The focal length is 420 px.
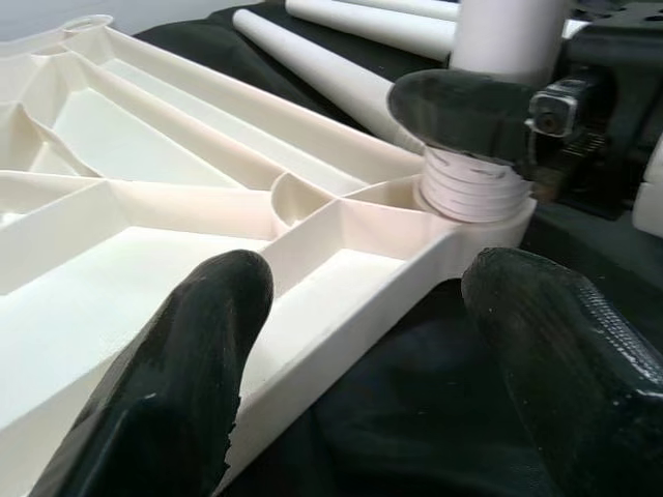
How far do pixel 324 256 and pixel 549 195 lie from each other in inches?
3.68

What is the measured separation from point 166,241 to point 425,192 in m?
0.128

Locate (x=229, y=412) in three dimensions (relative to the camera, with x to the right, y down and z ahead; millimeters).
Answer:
(-19, 29, 75)

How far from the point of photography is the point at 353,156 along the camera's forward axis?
23.2cm

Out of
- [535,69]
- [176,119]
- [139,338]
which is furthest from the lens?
[176,119]

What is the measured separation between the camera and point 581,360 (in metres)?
0.063

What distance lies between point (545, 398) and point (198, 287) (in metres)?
0.063

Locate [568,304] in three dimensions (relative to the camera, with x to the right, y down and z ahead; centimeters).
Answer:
(3.7, 0.9, 6.8)

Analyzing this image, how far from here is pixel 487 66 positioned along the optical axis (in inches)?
5.42

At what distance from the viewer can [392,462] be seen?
14.3 cm

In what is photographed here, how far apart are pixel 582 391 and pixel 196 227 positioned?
18.6cm

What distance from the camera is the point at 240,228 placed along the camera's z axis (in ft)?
0.672

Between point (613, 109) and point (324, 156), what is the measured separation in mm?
156

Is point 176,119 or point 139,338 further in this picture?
point 176,119

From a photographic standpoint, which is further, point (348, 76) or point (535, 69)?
point (348, 76)

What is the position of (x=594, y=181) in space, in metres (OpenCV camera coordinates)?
(0.077, -0.020, 0.127)

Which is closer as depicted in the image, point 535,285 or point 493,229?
point 535,285

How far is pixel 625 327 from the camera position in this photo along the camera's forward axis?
64 millimetres

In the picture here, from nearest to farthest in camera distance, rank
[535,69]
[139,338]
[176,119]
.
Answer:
[139,338]
[535,69]
[176,119]

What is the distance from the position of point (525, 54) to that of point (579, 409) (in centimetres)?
11.2

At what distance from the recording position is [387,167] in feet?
0.718

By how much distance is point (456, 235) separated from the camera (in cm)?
17.1

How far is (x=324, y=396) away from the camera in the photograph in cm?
15.7
